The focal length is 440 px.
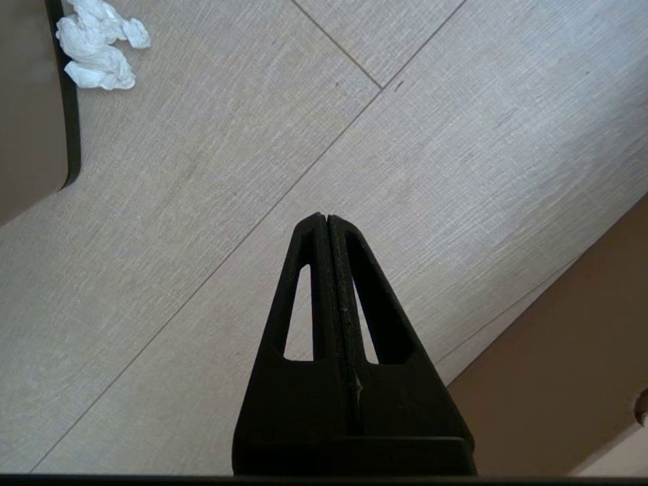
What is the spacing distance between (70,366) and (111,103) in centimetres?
25.3

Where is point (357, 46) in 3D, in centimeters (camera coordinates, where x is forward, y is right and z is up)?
(27.8, 2.0, 12.4)

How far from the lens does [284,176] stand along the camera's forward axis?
12.43 inches

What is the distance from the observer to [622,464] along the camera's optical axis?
0.949ft

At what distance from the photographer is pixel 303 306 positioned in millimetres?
373

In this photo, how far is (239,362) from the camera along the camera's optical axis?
391 mm

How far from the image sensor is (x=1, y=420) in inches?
16.59

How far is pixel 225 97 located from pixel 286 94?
0.041 meters

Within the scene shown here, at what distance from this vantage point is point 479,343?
394mm

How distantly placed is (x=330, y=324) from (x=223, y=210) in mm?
249

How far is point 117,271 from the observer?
0.348m

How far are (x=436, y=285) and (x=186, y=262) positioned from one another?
203mm

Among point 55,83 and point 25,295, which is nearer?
point 55,83

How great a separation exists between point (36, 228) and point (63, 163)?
0.081 m

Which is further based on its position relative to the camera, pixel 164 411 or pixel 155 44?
pixel 164 411

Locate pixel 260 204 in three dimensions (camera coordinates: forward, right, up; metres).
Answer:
(0.325, -0.049, 0.028)

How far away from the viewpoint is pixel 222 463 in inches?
17.76

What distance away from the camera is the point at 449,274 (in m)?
0.358

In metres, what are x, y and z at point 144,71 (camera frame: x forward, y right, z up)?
(0.281, -0.120, 0.114)

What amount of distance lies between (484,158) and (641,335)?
0.503ft
